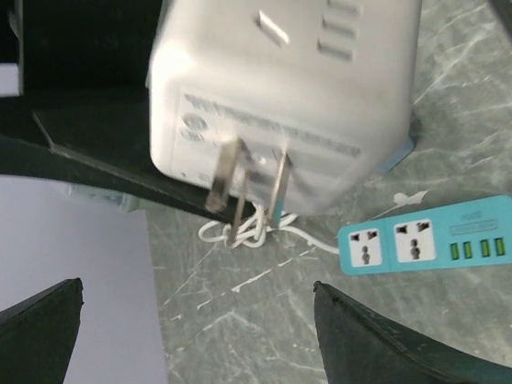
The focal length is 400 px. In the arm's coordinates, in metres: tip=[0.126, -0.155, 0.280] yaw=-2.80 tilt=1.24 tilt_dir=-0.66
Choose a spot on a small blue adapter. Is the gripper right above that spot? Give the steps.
Small blue adapter: pixel (480, 232)
Where the gripper would land: (499, 256)
Error right in the picture ~ -0.013 m
Error up in the picture ~ 0.017 m
Picture right, in the arm's axes = (cos(yaw), sin(yaw)) = (cos(-2.80), sin(-2.80)) = (-0.942, -0.335)
Picture up, in the arm's axes = (-sin(yaw), cos(yaw)) = (0.335, -0.942)
Move = error right * picture right + error up * picture up = -0.013 * (-0.942, -0.335) + 0.017 * (0.335, -0.942) = (0.018, -0.012) m
Target = tip + move = (0.126, -0.155) + (0.018, -0.012) = (0.144, -0.167) m
Distance to move = sqrt(0.018**2 + (-0.012)**2) = 0.022 m
Lined up (within 0.02 m)? 0.022 >= 0.02, so no
